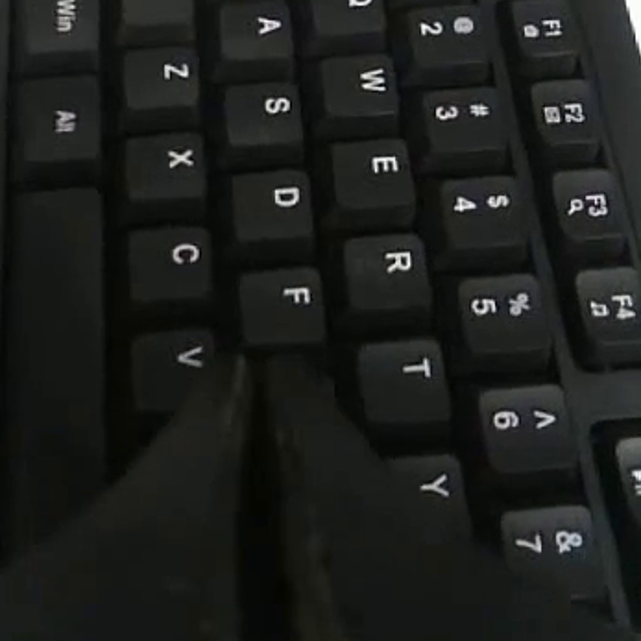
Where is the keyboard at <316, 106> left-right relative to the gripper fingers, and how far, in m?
0.013 meters to the right.

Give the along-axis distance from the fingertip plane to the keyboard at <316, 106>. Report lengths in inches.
Approx. 2.7 inches.

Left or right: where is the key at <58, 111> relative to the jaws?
Left.

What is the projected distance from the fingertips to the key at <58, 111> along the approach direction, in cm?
Approx. 6.9 centimeters.

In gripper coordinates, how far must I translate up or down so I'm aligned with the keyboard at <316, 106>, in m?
0.032 meters up.

